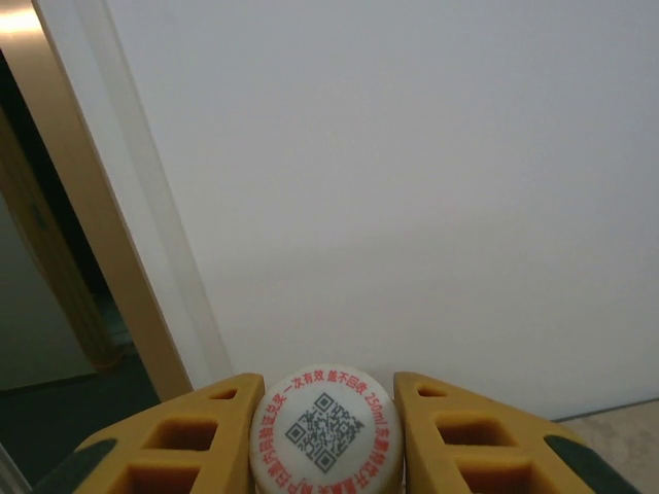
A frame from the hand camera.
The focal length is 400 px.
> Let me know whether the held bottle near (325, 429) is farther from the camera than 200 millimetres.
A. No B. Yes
A
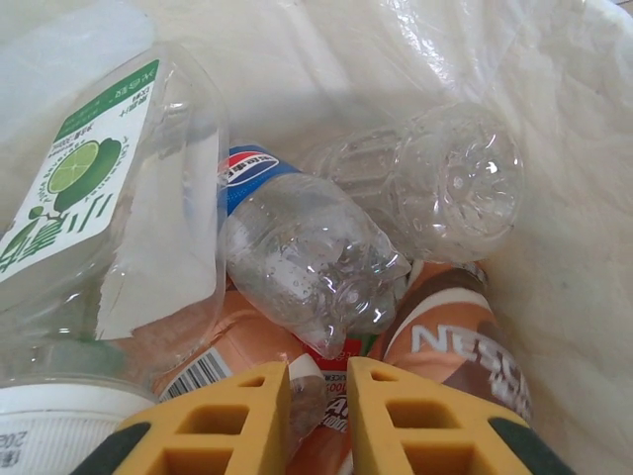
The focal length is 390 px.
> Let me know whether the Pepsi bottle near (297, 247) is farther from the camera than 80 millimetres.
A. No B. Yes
B
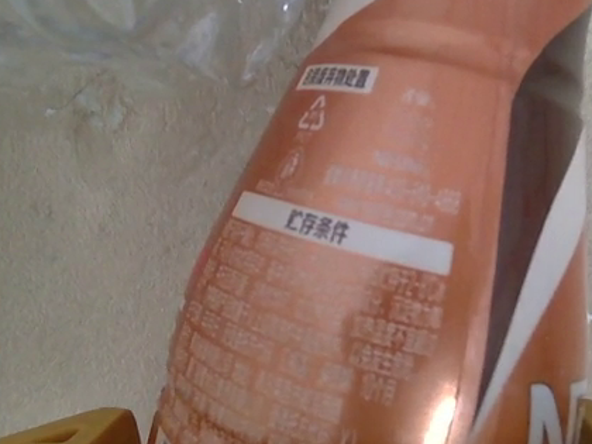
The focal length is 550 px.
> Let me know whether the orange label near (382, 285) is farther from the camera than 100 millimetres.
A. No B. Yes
A
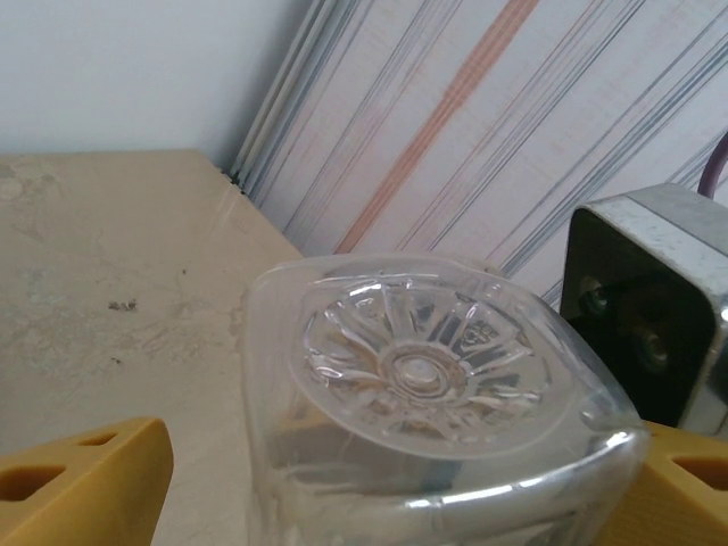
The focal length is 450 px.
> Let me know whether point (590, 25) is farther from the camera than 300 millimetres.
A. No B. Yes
B
